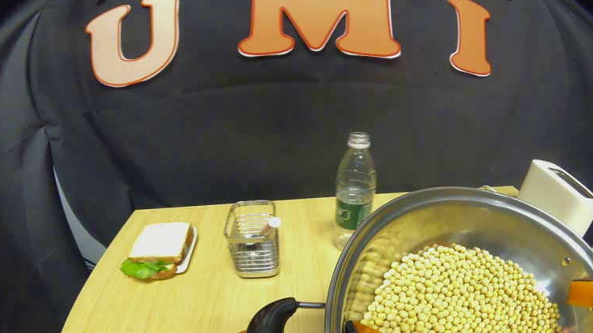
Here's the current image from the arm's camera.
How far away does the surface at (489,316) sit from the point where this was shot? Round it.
5 inches
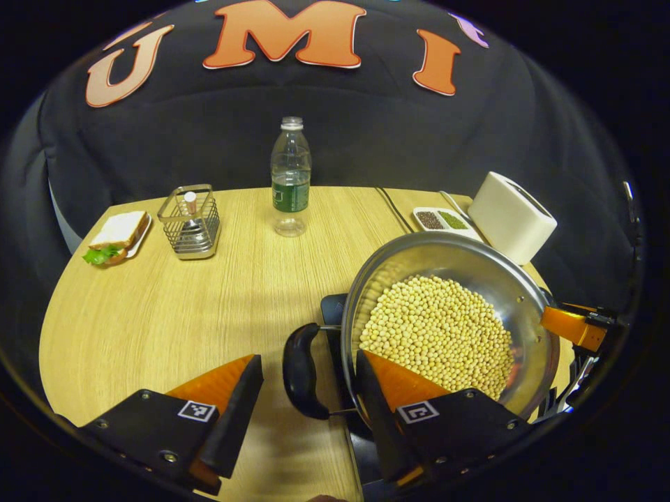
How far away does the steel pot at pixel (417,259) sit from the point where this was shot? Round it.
10 inches
